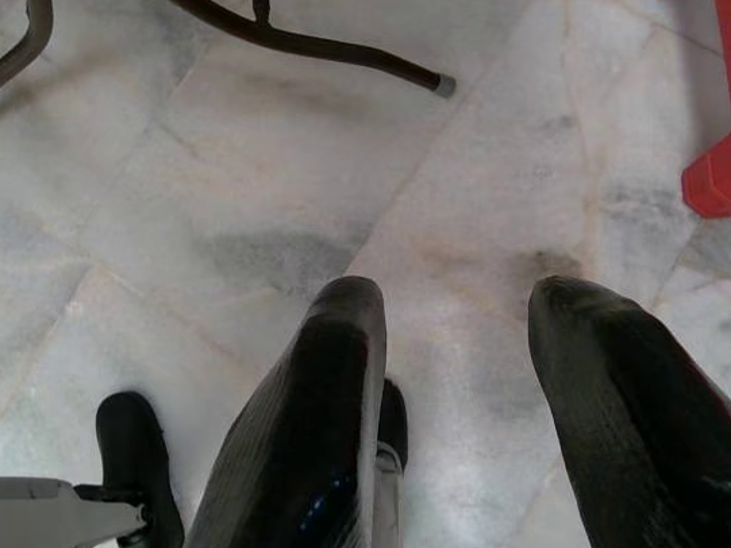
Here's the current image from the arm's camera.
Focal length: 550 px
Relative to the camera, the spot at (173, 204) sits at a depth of 691 mm.
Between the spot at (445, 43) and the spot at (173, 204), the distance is 402 mm.
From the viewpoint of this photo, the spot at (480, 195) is 657 mm away.
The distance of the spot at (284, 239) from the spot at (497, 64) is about 349 mm.
